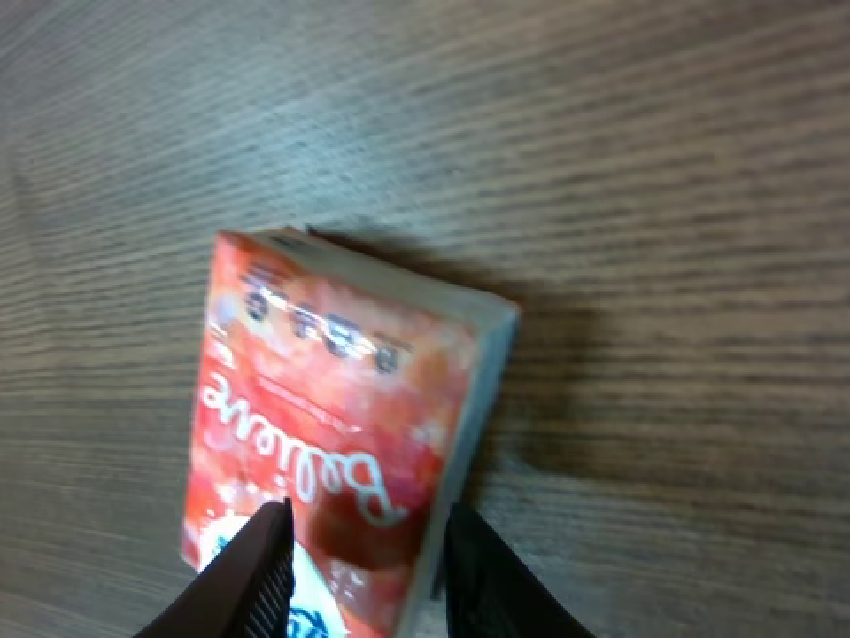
Please report the up or down distance, in the wrist camera image, between the gripper's pointing line and the red packet at pixel (x=356, y=351).
A) 30mm down
B) 30mm up
B
How far ahead of your fingertips is the red packet at pixel (x=356, y=351), counting only the way the gripper faces (mm)?
5mm
